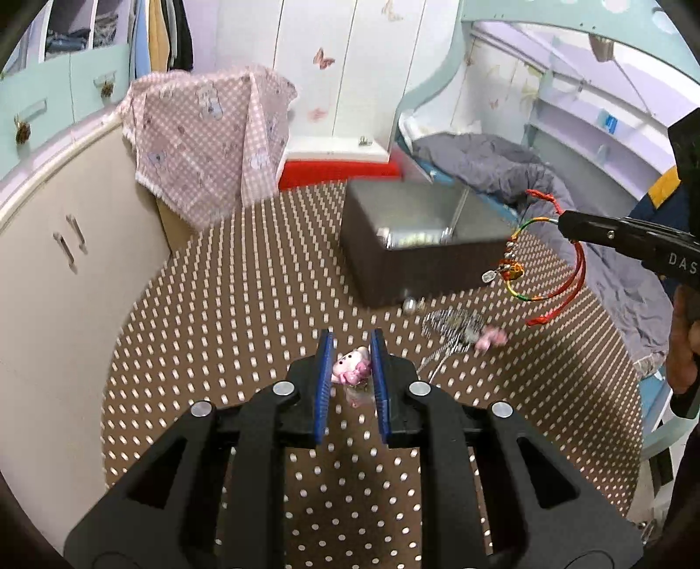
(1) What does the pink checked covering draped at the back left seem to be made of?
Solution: Fabric
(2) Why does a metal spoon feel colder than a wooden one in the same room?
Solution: Metal conducts heat away from your skin faster than wood does.
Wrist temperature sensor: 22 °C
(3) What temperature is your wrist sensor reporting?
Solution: 22 °C
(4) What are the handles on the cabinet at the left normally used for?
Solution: They are used for pulling the cabinet doors open and closed.
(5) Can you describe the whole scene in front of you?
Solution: You are in a bedroom, facing a brown surface with pale dots that holds an open dark box and a few small trinkets. Another gripper on the right is holding some colorful cords. Behind the surface are a bed with a grey cover, pale cabinets and a wall decorated with butterflies.
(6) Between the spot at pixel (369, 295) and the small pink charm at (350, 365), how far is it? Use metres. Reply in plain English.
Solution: Close to 0.095 m.
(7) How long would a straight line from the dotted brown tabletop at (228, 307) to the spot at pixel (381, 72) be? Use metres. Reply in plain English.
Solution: About 1.621 m.
